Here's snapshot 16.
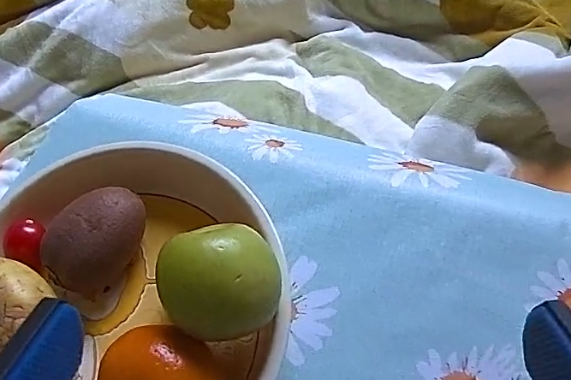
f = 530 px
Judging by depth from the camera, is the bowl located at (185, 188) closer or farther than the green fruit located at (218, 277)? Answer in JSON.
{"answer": "farther"}
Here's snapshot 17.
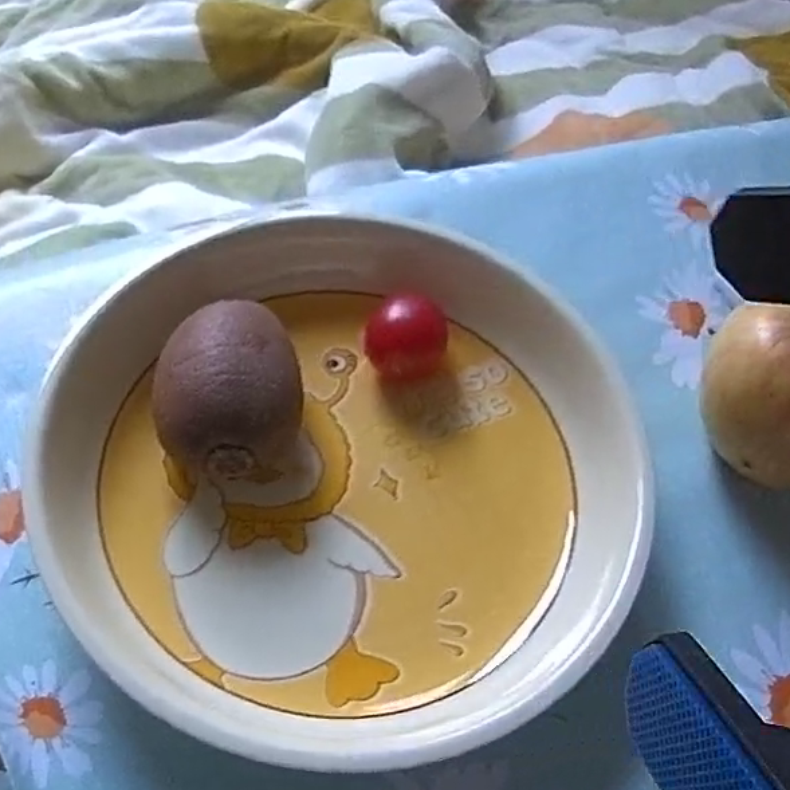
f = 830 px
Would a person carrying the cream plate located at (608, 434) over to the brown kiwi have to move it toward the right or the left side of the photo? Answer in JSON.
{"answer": "left"}
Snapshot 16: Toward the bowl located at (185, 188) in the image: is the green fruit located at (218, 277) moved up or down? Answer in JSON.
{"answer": "up"}
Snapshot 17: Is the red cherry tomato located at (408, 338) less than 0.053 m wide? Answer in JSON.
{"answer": true}
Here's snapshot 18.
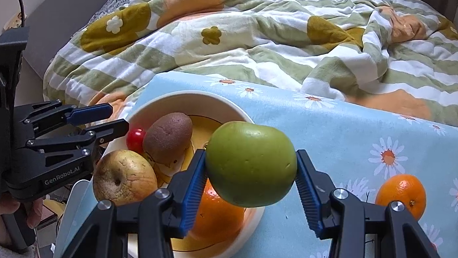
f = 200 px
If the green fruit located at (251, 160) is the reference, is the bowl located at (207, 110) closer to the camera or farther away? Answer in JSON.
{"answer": "farther"}
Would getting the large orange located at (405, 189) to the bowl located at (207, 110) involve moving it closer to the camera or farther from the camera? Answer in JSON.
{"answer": "farther"}
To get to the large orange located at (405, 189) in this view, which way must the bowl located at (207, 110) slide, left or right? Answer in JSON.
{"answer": "right"}
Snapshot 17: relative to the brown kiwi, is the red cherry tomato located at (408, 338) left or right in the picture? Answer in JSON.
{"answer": "right"}
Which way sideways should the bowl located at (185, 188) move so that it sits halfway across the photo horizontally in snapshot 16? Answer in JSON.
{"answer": "right"}
